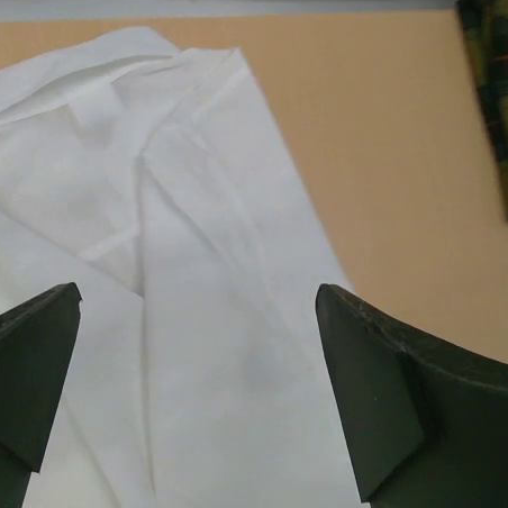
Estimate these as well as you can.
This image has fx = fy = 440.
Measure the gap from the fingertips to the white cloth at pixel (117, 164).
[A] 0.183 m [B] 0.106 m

A

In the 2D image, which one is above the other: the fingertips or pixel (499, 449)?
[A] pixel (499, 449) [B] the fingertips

B

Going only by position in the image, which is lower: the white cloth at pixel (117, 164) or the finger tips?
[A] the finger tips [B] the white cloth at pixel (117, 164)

A

